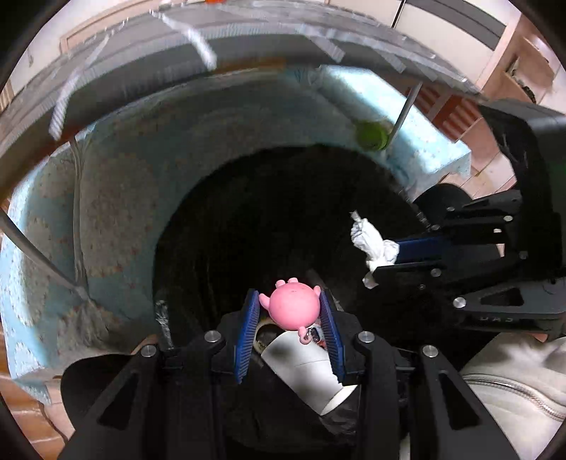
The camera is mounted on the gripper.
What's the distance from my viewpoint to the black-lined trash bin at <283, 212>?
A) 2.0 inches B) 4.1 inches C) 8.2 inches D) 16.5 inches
C) 8.2 inches
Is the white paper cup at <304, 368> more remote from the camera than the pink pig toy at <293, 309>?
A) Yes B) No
A) Yes
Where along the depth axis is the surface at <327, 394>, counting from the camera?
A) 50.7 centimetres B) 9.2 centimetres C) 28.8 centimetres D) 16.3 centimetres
D) 16.3 centimetres
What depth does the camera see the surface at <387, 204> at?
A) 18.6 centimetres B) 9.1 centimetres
A) 18.6 centimetres
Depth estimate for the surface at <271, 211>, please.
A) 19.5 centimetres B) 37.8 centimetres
A) 19.5 centimetres
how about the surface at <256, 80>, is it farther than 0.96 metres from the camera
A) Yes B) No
B) No
